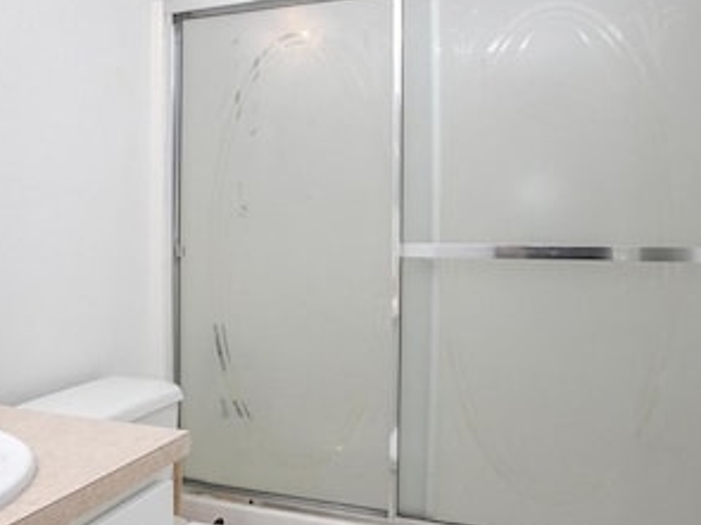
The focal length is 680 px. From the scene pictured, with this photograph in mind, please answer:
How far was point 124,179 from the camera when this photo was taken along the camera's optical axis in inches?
74.9

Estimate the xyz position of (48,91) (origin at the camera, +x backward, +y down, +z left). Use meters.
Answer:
(-1.55, -0.42, 0.74)

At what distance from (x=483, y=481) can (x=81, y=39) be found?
1.58m

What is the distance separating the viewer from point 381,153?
6.27 feet

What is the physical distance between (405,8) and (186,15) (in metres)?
0.68

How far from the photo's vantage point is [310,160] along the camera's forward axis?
1.97 metres

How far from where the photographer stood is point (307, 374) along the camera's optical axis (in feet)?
6.51

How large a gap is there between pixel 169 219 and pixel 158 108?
1.16ft

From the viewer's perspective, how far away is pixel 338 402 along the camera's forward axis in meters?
1.96

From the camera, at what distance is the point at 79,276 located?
1.69 m

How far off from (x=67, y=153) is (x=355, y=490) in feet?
4.00

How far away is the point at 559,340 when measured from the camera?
1.84 meters

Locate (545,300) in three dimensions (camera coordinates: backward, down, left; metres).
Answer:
(-1.85, 0.09, -0.48)

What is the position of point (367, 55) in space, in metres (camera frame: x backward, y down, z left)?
(-1.93, -0.58, -0.03)

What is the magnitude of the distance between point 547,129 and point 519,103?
0.10 m

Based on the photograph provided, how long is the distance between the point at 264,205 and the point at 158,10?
71cm

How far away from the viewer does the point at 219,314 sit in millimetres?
2055

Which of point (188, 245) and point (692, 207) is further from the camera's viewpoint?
point (188, 245)

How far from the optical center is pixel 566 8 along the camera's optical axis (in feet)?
5.93
